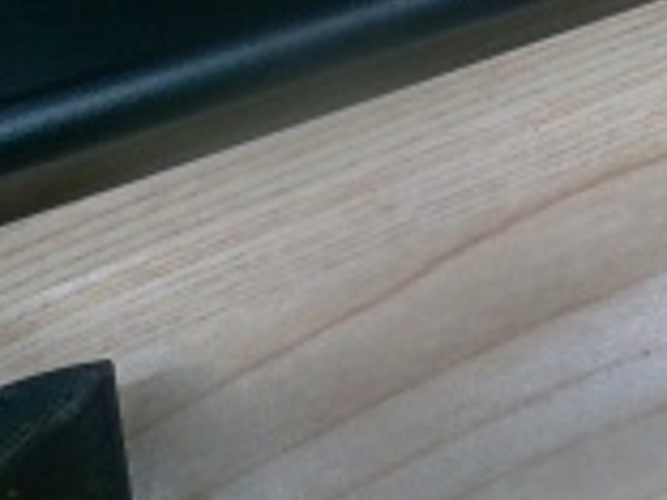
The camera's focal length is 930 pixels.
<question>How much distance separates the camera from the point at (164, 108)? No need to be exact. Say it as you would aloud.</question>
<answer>four inches</answer>
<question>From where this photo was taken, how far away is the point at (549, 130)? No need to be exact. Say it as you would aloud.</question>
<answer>four inches</answer>
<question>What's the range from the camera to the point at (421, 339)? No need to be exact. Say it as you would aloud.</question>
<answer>four inches</answer>
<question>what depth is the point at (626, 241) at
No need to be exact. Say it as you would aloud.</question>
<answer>four inches</answer>
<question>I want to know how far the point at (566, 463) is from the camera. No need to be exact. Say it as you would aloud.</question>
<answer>three inches</answer>
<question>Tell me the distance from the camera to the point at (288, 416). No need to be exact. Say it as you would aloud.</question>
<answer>four inches</answer>
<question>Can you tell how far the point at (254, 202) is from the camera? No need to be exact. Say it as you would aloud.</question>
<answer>four inches</answer>
